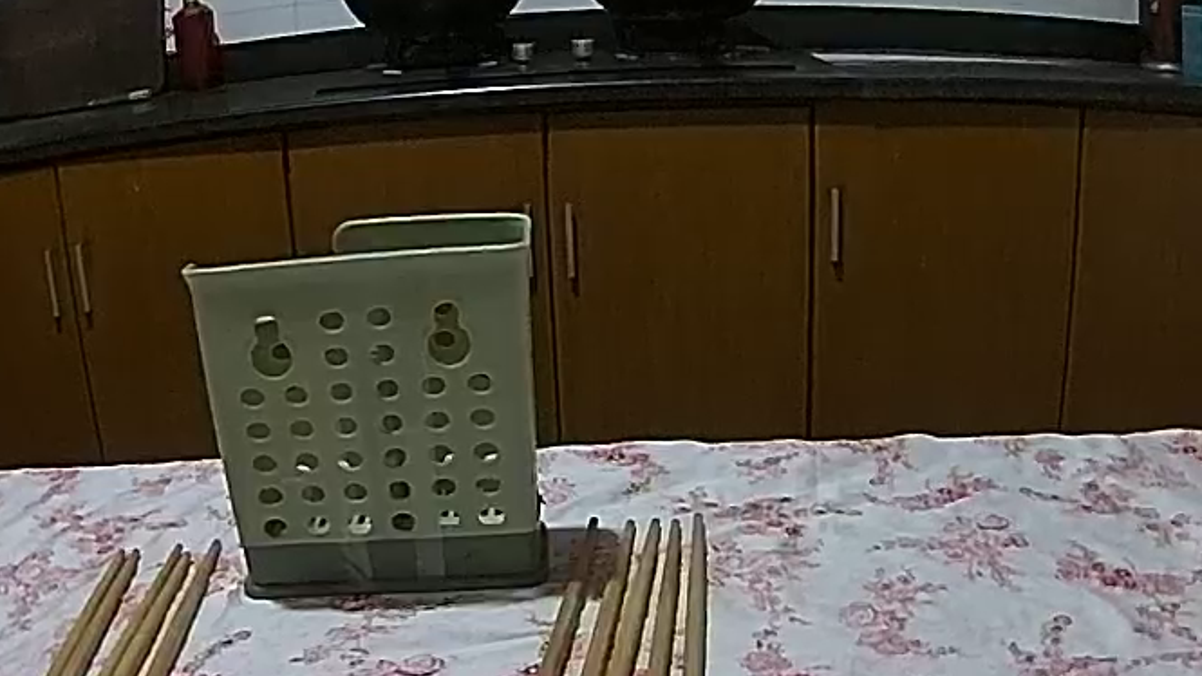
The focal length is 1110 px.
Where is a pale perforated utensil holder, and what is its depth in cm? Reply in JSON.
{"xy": [373, 398], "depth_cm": 42.5}
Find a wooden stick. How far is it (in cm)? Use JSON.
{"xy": [554, 660], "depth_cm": 39.9}
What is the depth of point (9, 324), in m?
1.603
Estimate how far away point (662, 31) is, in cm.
170.0
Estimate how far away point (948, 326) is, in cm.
163.2
